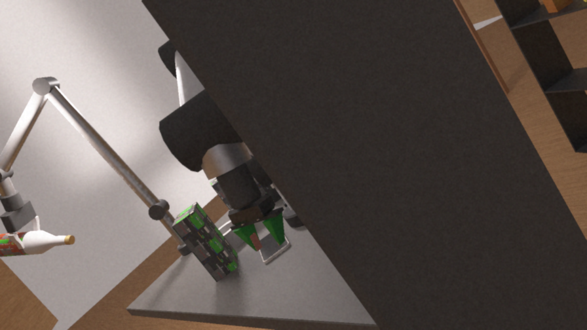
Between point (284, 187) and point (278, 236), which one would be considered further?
point (278, 236)

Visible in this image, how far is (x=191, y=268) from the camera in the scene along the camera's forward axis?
4.217 feet

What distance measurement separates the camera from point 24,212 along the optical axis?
4.669 ft

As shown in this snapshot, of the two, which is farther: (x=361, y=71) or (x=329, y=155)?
(x=361, y=71)

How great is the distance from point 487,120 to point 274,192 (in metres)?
0.693

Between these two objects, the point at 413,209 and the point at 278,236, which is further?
the point at 278,236

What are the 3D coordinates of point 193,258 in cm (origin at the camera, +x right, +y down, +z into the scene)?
(-30.6, 28.8, 135.7)

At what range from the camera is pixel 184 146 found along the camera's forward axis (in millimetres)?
614

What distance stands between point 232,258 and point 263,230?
5.44 inches

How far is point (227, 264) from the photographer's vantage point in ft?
3.453

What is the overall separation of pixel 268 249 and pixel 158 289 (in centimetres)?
49.0

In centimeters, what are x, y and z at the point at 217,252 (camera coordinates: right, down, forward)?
(-18.0, 20.6, 104.4)

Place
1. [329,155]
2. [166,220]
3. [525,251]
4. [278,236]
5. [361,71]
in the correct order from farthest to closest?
[166,220] > [525,251] > [278,236] > [361,71] > [329,155]

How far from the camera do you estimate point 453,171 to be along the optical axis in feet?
2.266

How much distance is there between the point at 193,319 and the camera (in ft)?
3.301

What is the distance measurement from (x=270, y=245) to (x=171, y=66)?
0.451 metres

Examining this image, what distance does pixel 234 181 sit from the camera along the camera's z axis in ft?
2.099

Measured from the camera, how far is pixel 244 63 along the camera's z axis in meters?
0.487

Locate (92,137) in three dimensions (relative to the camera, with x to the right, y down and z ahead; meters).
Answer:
(-0.616, -0.083, 1.352)

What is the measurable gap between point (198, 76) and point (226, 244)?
706 mm

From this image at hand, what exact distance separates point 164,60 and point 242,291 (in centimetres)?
50.2

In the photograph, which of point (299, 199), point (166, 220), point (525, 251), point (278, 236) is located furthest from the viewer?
point (166, 220)

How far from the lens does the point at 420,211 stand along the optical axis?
61.8 centimetres
